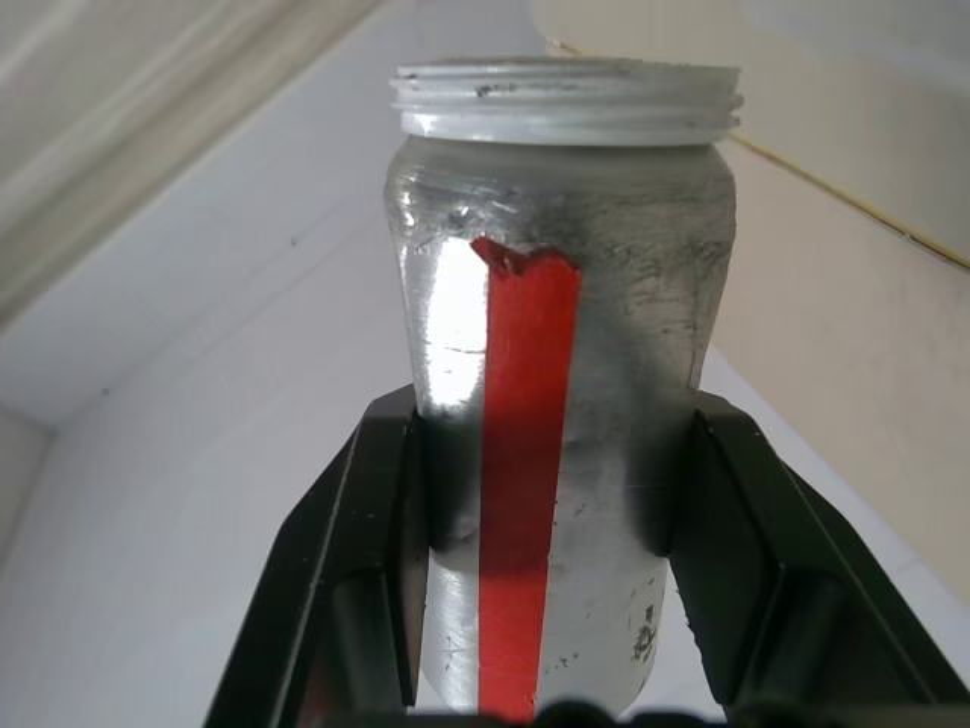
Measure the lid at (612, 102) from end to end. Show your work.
Physical size ≈ 3.6 cm
Endpoints: (397, 97), (738, 105)
Apparent size = √((738 − 397)² + (105 − 97)²) = 341 px
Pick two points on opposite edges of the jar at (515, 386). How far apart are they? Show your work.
Physical size ≈ 3.6 cm
Endpoints: (415, 383), (695, 393)
Apparent size = √((695 − 415)² + (393 − 383)²) = 280 px
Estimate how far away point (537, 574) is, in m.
0.08
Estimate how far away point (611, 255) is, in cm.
6.2
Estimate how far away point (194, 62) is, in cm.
86.3
